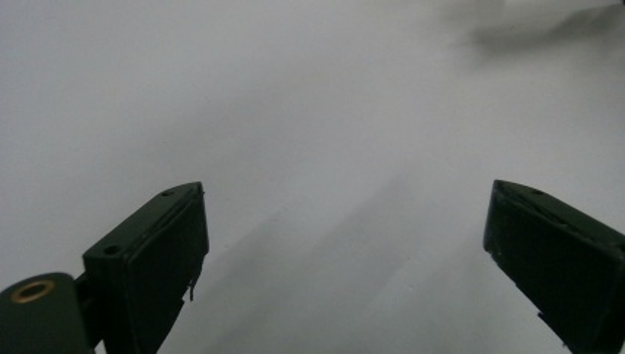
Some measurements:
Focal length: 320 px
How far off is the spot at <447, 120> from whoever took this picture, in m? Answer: 0.16 m
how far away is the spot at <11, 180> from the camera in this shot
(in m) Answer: 0.13 m
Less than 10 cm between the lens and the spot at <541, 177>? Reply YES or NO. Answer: NO
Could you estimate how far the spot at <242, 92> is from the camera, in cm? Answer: 16 cm
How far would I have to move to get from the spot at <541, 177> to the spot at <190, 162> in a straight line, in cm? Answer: 16 cm
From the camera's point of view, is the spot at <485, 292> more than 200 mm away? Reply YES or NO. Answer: NO
